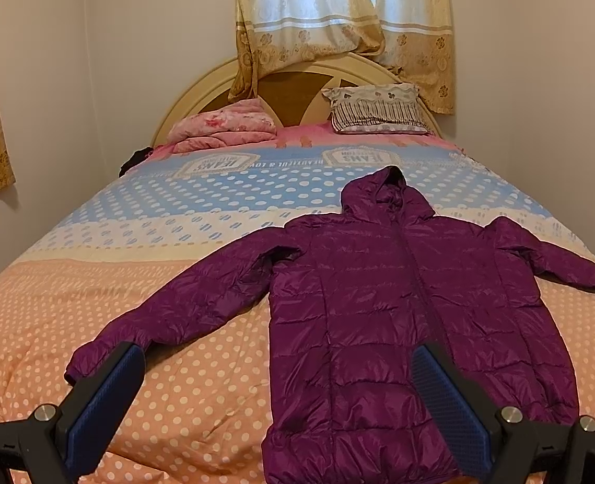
Tell me by how much the spot at x=303, y=337 is farther from the camera than the spot at x=472, y=404.
Answer:
34.3 cm
Less than 50 cm between the lens and the spot at x=224, y=483? Return a boolean.
Answer:
true
please estimate depth for the spot at x=521, y=261
Answer:
50.1 cm
What's the z-distance of the spot at x=125, y=113 from the camera?
Answer:
201.0 cm
